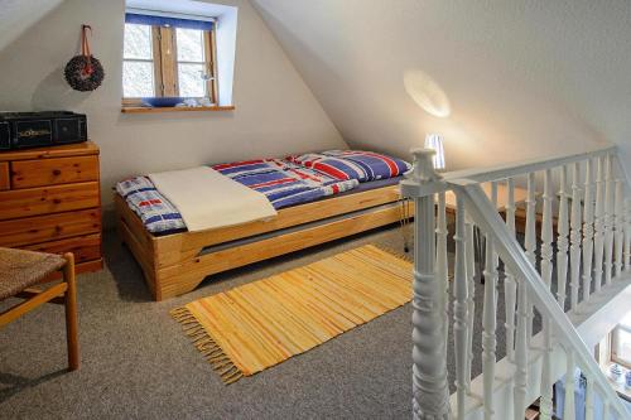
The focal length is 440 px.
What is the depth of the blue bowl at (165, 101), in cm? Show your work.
Edge pixels: (141, 102), (183, 101)
Real size: about 33.6 cm
Size in the image = sqrt((183 - 141)^2 + (102 - 101)^2) = 42 px
Distance = focal length * real size / size in the image = 440 * 33.6 / 42 = 352.0 cm
